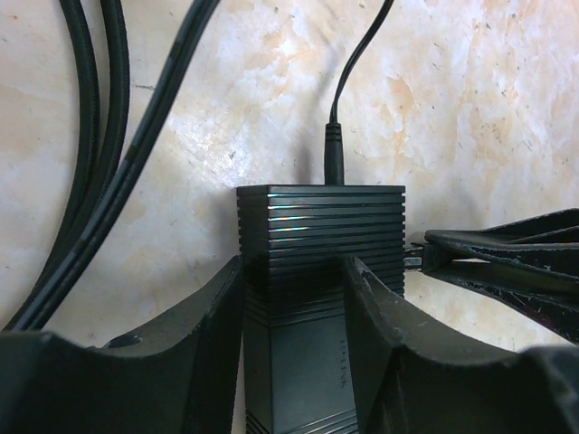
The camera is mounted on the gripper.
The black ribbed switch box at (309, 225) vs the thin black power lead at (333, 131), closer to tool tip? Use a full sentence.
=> Checking the black ribbed switch box against the thin black power lead at (333, 131), the one nearer my gripper is the black ribbed switch box.
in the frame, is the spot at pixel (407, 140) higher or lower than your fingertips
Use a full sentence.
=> In the frame, the spot at pixel (407, 140) appears higher than the fingertips.
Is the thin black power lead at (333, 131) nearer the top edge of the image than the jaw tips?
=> Yes.
